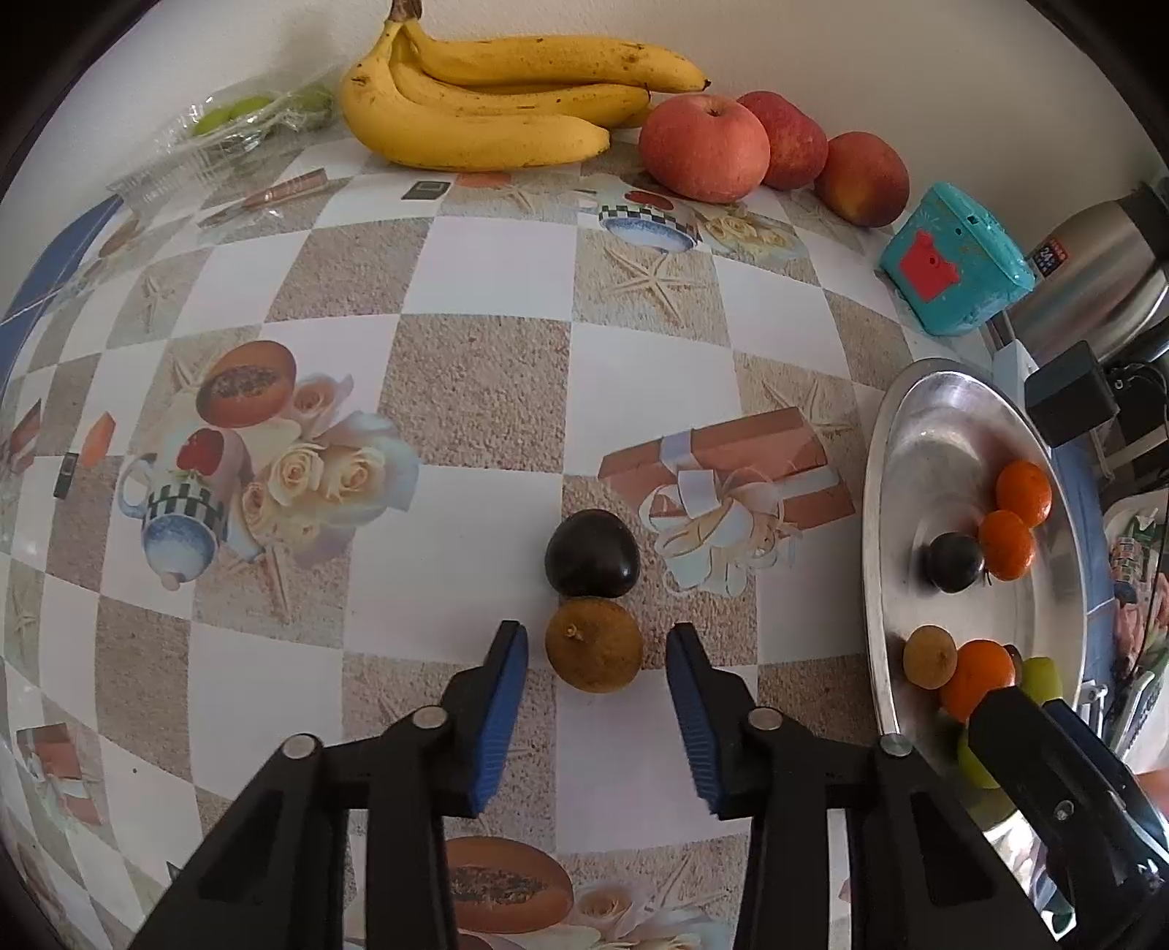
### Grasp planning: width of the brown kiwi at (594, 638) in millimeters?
25 mm

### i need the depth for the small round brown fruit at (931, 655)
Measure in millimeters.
129 mm

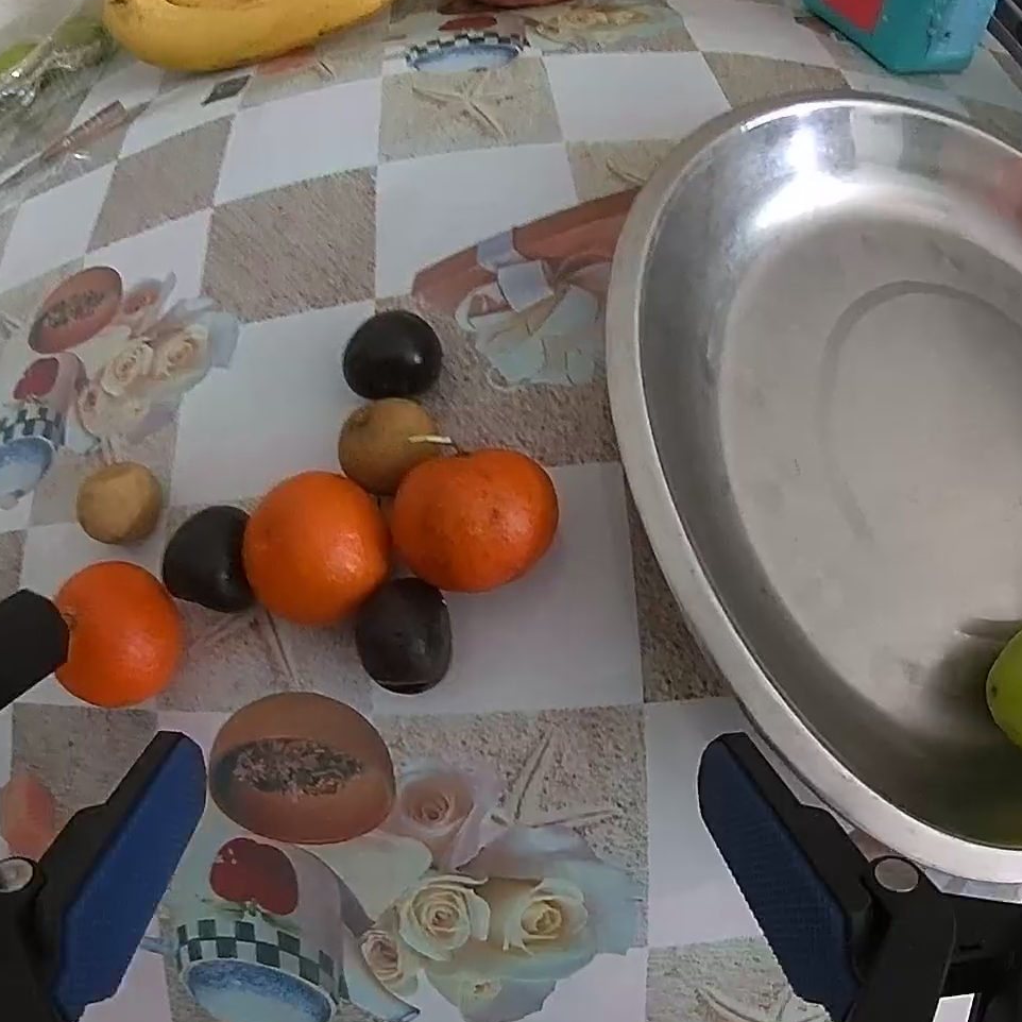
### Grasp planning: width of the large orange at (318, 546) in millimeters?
34 mm

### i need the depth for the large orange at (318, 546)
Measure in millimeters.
141 mm

